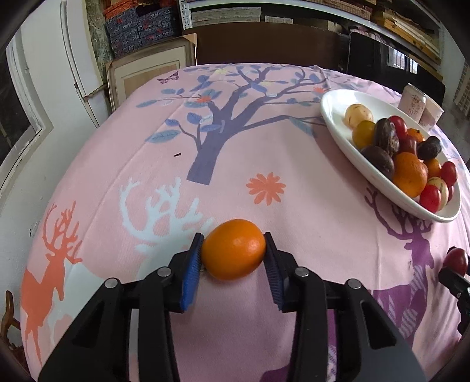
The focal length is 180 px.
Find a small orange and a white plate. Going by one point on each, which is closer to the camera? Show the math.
Small orange: pixel (233, 249), depth: about 9.8 cm
White plate: pixel (334, 114), depth: about 19.8 cm
Compare the depths: 9.8 < 19.8
Closer: small orange
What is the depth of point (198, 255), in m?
0.10
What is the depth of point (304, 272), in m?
0.08
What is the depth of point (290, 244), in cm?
12.3
